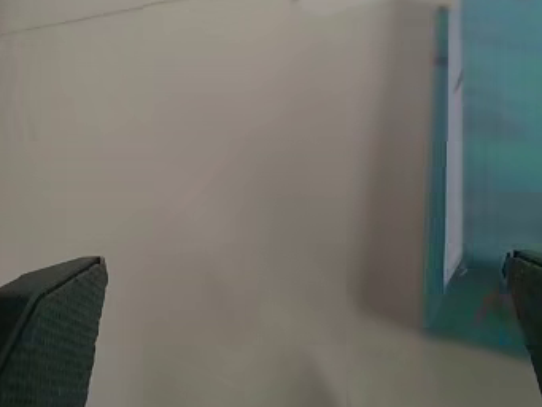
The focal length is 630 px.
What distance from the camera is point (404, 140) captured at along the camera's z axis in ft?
0.663

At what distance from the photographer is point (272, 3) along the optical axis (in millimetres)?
237

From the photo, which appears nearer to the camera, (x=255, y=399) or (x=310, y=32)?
(x=255, y=399)

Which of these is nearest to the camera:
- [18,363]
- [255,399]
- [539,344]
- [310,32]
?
[18,363]

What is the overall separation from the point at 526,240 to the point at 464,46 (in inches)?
2.60

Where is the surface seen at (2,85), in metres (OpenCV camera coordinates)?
(-0.087, -0.039, 0.201)

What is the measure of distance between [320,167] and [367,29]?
70 mm

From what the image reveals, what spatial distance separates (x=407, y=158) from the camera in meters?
0.198

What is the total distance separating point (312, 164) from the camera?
0.633ft

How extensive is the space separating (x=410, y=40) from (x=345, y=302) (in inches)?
4.46

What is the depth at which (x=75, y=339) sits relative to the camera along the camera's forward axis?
84mm

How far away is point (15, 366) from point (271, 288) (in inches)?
4.06

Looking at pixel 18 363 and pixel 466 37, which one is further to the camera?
pixel 466 37

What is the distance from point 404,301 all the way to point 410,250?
17 millimetres

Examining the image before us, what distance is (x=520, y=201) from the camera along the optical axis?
0.141 m

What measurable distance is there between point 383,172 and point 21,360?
0.143 meters

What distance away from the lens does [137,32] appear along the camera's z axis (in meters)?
0.223

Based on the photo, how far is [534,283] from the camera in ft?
0.310

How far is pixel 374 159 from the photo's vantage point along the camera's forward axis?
0.644ft

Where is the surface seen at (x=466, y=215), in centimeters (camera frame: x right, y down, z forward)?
(4.2, 0.3, 13.7)

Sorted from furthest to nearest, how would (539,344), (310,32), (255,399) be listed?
(310,32)
(255,399)
(539,344)

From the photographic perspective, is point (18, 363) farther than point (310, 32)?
No

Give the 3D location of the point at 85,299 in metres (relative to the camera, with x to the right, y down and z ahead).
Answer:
(-0.027, 0.014, 0.089)
